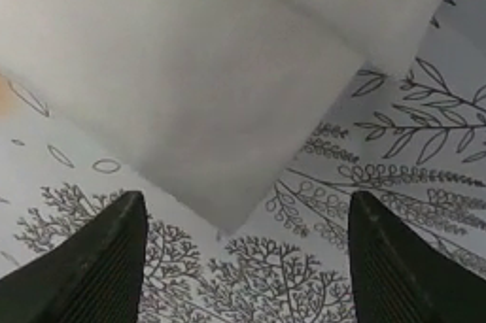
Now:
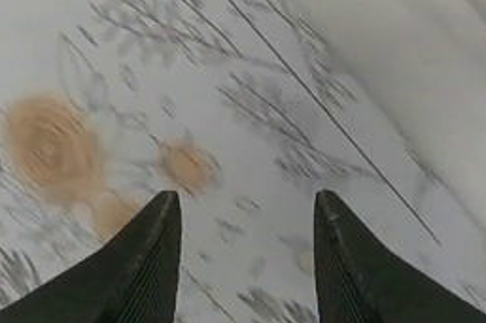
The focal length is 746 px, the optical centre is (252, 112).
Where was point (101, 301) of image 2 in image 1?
on the gripper
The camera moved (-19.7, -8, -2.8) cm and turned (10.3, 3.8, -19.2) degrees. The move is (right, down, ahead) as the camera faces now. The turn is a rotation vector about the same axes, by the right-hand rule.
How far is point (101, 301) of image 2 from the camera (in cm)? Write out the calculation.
Match in image 1: it moves with the camera, so can't triangulate
Depth by eye ≈ 9.0 cm
